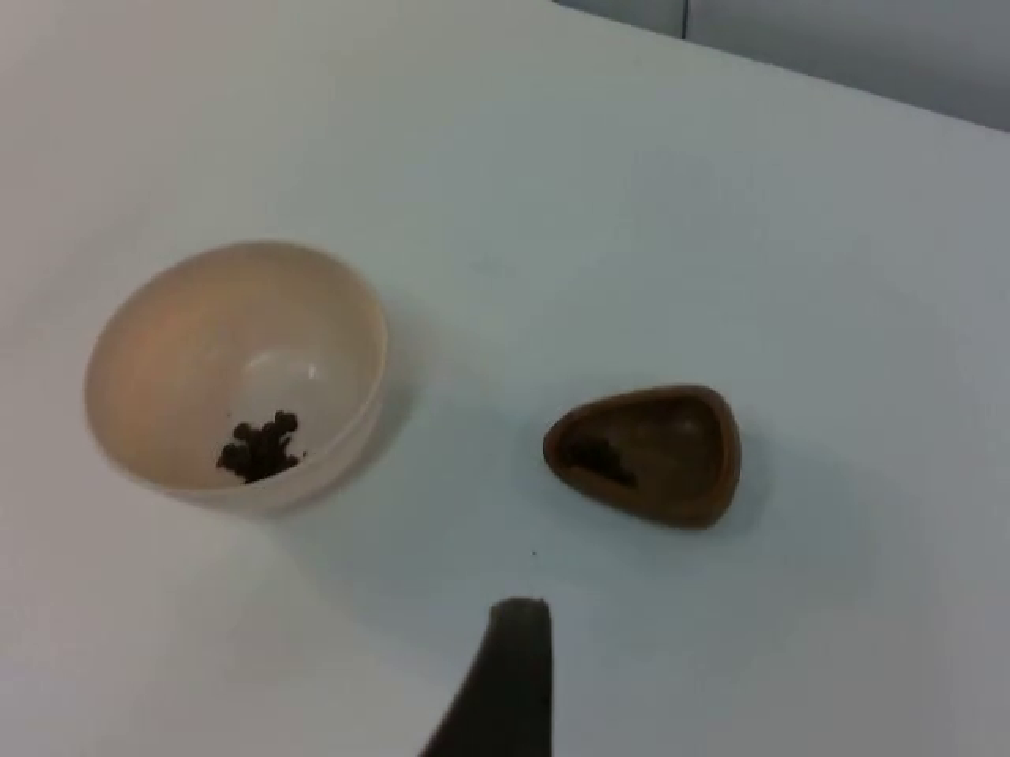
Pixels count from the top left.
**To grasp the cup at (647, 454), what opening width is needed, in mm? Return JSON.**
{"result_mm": 65}

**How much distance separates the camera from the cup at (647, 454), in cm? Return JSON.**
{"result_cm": 48.1}

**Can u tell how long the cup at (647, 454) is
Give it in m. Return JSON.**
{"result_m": 0.093}

